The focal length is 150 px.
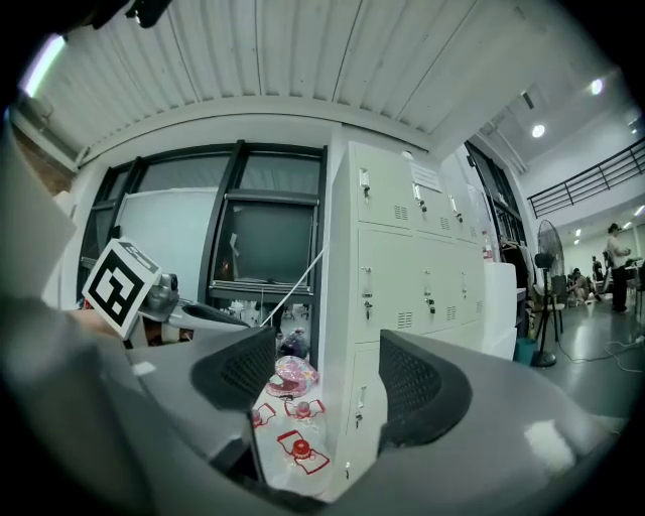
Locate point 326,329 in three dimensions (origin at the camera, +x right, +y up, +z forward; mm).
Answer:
(4, -427, 842)

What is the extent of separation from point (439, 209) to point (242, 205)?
150.2 cm

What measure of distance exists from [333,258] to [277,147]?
4.696ft

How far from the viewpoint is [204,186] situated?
1252 mm

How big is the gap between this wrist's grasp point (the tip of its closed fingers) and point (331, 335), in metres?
0.70

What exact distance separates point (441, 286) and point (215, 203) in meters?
1.68

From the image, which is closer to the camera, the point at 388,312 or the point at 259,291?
the point at 388,312

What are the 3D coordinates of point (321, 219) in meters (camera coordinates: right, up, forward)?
(-0.029, 0.314, 1.271)

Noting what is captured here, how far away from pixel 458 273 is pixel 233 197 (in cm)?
168.1

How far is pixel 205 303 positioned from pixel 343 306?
108.7cm

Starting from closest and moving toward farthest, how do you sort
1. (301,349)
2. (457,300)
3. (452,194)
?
(457,300) → (452,194) → (301,349)

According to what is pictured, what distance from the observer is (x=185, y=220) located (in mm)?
1140

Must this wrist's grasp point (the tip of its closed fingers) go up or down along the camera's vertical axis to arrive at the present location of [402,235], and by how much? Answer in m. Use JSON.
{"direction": "up", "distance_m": 0.140}

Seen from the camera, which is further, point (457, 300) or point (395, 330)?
point (457, 300)

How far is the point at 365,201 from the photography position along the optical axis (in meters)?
0.59

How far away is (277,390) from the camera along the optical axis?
0.76 meters

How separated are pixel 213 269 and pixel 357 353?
118.4cm

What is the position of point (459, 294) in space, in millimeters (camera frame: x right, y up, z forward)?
(670, -194, 609)

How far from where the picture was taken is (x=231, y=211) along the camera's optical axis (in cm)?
122.9

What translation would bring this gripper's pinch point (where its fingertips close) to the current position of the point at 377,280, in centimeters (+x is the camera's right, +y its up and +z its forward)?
(19.8, -3.7, 43.2)

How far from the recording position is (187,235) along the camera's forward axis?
3.692 feet

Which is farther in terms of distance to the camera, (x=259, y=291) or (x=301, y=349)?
(x=301, y=349)

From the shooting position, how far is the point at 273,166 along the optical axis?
1.46m

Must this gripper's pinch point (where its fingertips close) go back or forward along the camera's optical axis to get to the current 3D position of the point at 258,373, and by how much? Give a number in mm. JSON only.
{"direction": "back", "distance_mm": 38}

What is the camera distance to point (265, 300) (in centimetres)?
109.5

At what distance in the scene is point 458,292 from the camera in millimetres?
609

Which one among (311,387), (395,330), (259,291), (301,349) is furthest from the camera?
(301,349)
